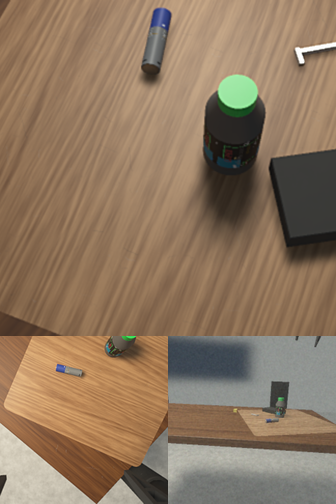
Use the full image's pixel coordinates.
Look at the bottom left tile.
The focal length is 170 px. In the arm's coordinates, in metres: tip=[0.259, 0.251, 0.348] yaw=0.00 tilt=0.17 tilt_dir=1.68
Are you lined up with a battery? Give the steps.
Battery: pixel (68, 370)
Where the gripper would land: (59, 428)
Gap right in the picture: about 0.028 m
Gap up in the picture: about 0.147 m
Picture right, in the arm's axes = (cos(yaw), sin(yaw)) = (cos(0.00), sin(0.00)) = (1.000, 0.000)
Picture up, in the arm's axes = (-sin(yaw), cos(yaw)) = (0.000, 1.000)
Move = gap right * picture right + gap up * picture up = 0.028 * (1.000, 0.000) + 0.147 * (0.000, 1.000) = (0.028, 0.147) m
New position = tip + move = (0.259, 0.251) + (0.028, 0.147) = (0.287, 0.398) m
Distance to move = sqrt(0.028^2 + 0.147^2) = 0.150 m
Lined up (within 0.02 m)? 0.150 >= 0.02, so no
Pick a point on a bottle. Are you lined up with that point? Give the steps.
Bottle: pixel (118, 345)
Where the gripper would land: (59, 428)
Gap right in the picture: about 0.132 m
Gap up in the picture: about 0.186 m
Picture right, in the arm's axes = (cos(yaw), sin(yaw)) = (cos(0.00), sin(0.00)) = (1.000, 0.000)
Picture up, in the arm's axes = (-sin(yaw), cos(yaw)) = (0.000, 1.000)
Move = gap right * picture right + gap up * picture up = 0.132 * (1.000, 0.000) + 0.186 * (0.000, 1.000) = (0.132, 0.186) m
New position = tip + move = (0.259, 0.251) + (0.132, 0.186) = (0.391, 0.437) m
Distance to move = sqrt(0.132^2 + 0.186^2) = 0.228 m
Lined up (within 0.02 m)? 0.228 >= 0.02, so no
